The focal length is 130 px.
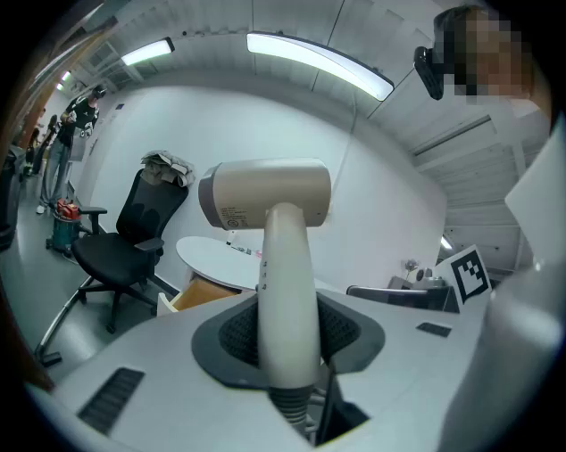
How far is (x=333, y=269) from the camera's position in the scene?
3.565 feet

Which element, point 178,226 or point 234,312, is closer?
point 234,312

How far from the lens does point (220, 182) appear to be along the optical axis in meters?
0.118

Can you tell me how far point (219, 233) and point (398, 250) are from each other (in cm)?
173.9

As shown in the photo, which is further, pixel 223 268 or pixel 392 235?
pixel 392 235

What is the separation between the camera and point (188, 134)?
96.8 centimetres

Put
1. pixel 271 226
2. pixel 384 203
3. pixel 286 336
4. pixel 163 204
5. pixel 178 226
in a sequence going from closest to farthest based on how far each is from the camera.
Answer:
pixel 286 336 → pixel 271 226 → pixel 163 204 → pixel 178 226 → pixel 384 203

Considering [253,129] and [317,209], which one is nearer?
[317,209]

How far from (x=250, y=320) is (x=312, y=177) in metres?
0.123

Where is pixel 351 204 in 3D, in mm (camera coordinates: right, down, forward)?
(597, -188, 1097)

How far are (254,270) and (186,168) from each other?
32.61 inches

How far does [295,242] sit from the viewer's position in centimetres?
10.3

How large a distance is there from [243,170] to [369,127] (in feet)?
5.699

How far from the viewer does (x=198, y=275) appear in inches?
22.02

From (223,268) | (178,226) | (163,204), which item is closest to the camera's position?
(223,268)

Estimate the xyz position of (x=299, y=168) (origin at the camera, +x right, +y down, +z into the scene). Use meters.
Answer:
(0.015, -0.054, 0.118)

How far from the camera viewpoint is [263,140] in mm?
1029

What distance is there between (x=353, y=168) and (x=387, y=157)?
52.7 cm

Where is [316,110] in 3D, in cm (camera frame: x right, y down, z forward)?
(33.1, -115.3, 107.0)

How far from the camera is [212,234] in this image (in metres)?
1.005

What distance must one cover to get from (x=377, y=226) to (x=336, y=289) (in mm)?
695

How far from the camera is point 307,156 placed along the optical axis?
3.486ft

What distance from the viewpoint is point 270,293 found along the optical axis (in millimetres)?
85
